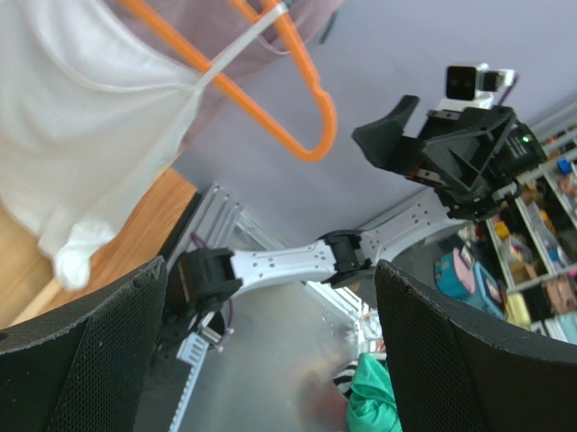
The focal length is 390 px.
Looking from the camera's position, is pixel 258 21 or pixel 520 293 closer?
pixel 258 21

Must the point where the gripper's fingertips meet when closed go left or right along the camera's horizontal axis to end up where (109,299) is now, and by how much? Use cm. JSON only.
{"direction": "left", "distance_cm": 3.9}

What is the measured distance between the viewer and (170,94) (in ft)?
1.26

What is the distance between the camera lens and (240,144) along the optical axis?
2.618 feet

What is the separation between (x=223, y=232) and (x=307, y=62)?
509 millimetres

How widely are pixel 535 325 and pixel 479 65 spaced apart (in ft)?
12.83

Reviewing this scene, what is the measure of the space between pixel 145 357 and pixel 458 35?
2.105 ft

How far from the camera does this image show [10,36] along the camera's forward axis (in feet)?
1.18

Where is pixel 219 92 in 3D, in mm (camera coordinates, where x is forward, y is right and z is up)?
(607, -108, 194)

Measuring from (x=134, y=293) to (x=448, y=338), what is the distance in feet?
0.28

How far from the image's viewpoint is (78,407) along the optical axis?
0.08 meters

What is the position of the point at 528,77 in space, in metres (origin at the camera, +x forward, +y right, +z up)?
(0.615, 0.370, 0.215)

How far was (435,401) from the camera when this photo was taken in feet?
0.31

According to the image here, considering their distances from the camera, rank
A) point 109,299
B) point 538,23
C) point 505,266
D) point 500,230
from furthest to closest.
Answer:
point 500,230
point 505,266
point 538,23
point 109,299

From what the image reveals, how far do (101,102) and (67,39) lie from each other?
0.208 feet

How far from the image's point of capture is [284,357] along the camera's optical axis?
75.4 centimetres

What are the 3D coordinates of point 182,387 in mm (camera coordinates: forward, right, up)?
(573, -159, -257)

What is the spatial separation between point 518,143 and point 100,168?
0.50m

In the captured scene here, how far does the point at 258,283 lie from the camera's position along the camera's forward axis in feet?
1.88

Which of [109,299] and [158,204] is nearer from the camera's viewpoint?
[109,299]

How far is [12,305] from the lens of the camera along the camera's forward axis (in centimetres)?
46.5

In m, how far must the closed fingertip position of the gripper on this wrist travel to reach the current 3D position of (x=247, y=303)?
0.63

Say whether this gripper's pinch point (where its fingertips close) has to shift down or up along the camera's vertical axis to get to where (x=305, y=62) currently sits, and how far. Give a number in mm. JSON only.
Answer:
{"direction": "up", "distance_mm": 160}

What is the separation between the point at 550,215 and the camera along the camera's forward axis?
460.3 centimetres

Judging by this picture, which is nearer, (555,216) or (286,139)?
(286,139)

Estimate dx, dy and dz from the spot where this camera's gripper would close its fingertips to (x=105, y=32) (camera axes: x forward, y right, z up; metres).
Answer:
(0.223, -0.172, 0.200)

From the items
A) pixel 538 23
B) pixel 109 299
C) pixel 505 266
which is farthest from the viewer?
pixel 505 266
